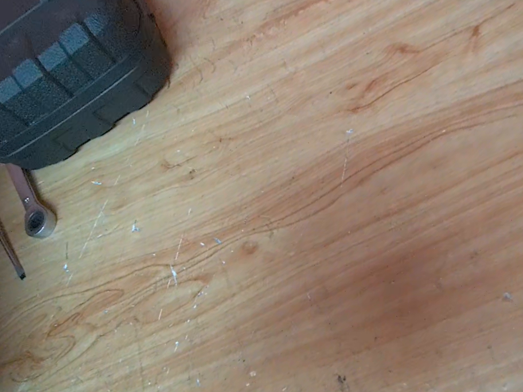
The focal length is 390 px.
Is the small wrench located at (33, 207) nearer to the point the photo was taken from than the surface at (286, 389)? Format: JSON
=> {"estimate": false}
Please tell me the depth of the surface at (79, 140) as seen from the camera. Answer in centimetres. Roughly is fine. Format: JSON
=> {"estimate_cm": 28}
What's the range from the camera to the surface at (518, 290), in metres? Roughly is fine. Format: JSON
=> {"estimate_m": 0.16}
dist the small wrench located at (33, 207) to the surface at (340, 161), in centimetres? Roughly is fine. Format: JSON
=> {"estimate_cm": 21}
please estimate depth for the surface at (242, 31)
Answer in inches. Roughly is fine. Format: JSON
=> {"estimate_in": 11}
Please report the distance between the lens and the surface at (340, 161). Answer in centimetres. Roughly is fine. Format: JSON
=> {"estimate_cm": 21}
